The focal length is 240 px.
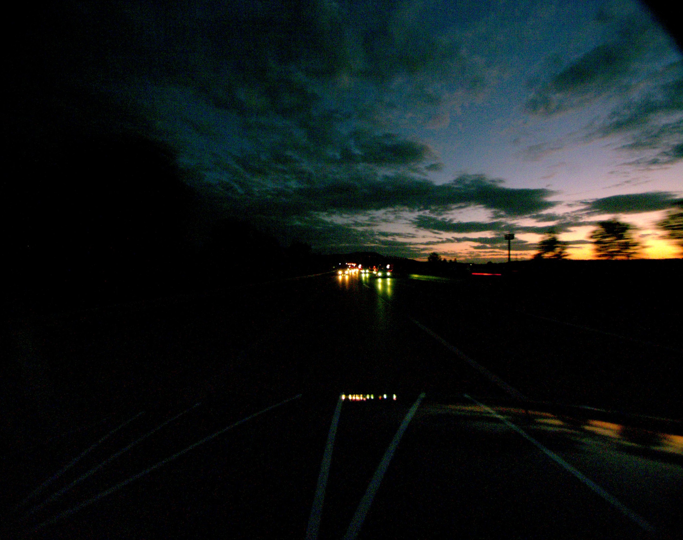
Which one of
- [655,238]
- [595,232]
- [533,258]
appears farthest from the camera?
[533,258]

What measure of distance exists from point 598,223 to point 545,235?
8.25 meters

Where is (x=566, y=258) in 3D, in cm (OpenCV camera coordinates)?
(3293, -208, 3528)

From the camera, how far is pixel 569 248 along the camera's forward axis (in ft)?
123

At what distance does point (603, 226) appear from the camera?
29.0 metres

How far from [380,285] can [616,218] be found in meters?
30.8

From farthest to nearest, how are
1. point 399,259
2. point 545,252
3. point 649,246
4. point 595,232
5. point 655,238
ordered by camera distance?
1. point 399,259
2. point 545,252
3. point 595,232
4. point 649,246
5. point 655,238

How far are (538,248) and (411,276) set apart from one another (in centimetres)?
2300

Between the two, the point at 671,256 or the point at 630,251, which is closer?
the point at 671,256

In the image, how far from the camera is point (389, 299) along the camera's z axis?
13.0 meters

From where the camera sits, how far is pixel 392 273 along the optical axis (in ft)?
168

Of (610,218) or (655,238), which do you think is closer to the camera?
(655,238)

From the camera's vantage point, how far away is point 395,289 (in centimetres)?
1869

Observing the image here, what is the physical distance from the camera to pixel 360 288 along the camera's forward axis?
20.9 metres

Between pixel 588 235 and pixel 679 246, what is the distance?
8.59 meters

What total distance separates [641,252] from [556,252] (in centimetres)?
1071

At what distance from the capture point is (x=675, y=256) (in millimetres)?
23526

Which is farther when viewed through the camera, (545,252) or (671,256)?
(545,252)

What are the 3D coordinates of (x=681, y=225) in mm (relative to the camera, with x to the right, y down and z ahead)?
(33862, -4732, 23981)

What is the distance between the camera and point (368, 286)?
874 inches

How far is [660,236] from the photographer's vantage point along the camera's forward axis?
2411 centimetres

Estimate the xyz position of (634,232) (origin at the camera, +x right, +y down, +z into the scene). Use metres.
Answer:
(34.53, -4.74, 28.39)

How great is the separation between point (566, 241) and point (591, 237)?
703 centimetres
